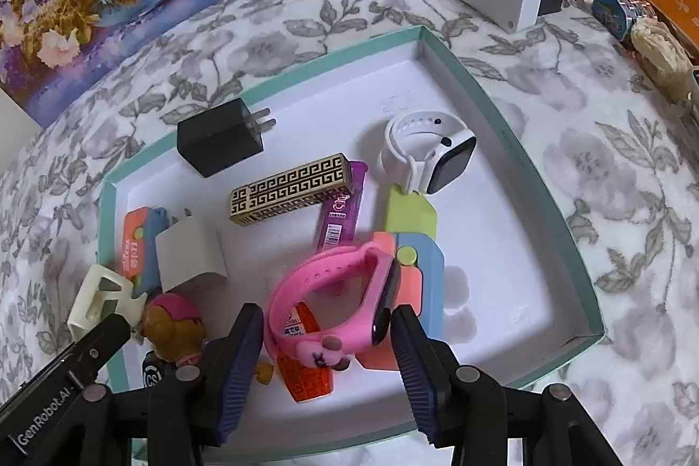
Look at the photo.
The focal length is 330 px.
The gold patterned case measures 1 in across.
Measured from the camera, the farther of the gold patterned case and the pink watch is the gold patterned case.
